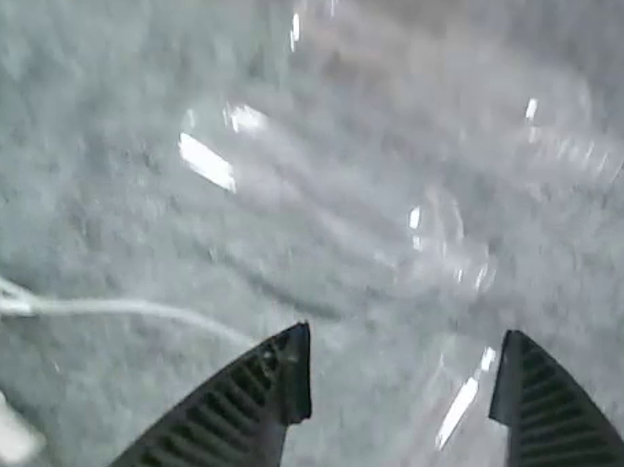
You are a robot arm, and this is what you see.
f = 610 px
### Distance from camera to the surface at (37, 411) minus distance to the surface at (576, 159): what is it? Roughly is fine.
By about 0.05 meters.

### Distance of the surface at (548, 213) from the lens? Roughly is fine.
Roughly 0.22 meters.

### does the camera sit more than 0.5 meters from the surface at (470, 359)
no

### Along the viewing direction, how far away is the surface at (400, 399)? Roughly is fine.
The camera is 0.25 meters from the surface at (400, 399).

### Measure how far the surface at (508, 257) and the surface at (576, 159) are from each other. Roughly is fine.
My estimate is 0.04 meters.

